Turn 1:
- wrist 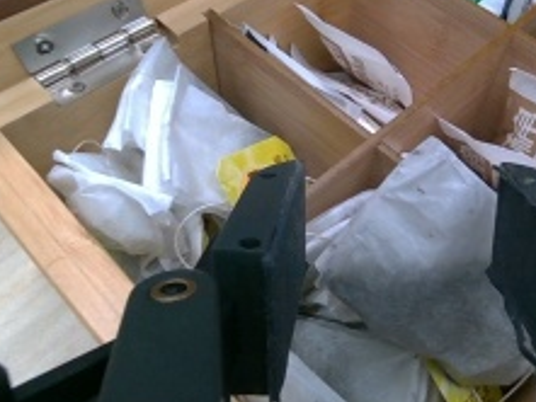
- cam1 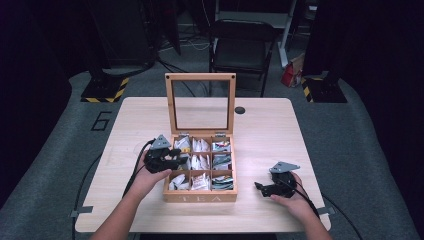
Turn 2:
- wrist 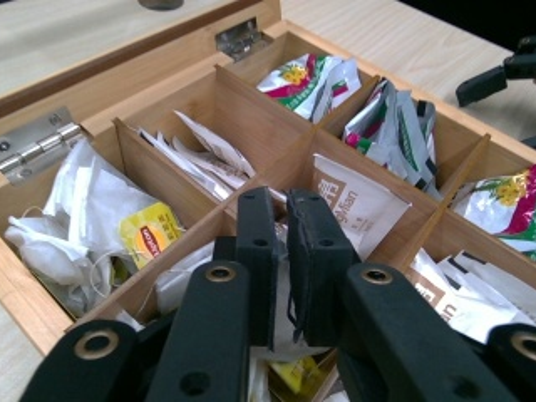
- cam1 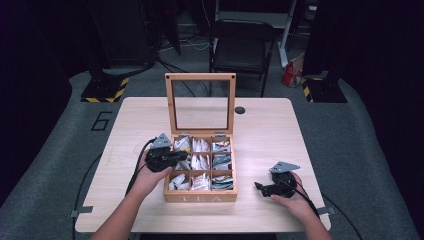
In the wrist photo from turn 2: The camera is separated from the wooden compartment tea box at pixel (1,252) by 12.2 cm.
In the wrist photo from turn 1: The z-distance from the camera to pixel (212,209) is 14.1 cm.
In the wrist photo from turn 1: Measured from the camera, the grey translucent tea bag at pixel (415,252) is 10.6 cm away.
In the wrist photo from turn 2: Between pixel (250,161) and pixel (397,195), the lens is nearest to pixel (397,195).
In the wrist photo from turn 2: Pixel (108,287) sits 13.7 cm from the camera.
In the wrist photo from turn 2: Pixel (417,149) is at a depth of 17.9 cm.
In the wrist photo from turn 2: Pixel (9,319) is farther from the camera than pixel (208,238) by 3.0 cm.
